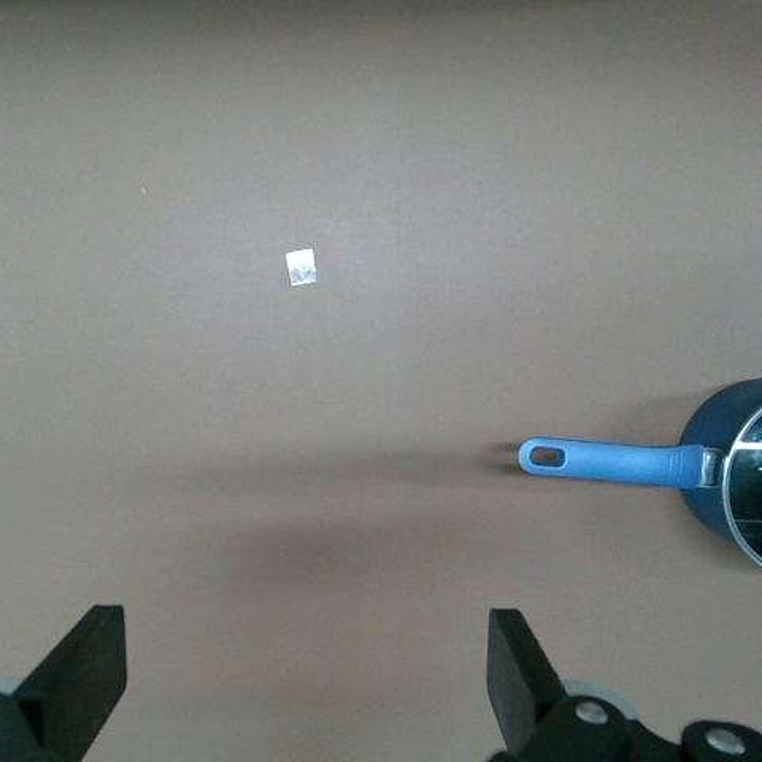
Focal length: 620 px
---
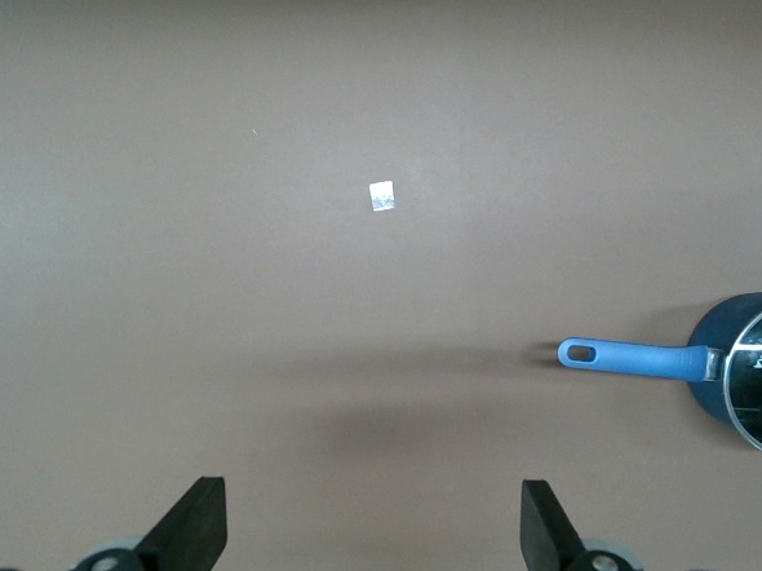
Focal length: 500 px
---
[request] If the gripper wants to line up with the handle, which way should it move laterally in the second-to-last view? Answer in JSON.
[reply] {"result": "right"}
